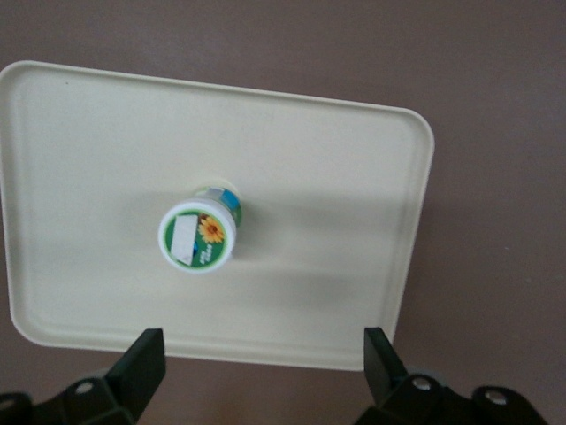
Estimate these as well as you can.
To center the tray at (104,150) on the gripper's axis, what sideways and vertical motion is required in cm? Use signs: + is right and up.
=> -15.6, +9.0
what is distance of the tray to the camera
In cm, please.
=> 30.7
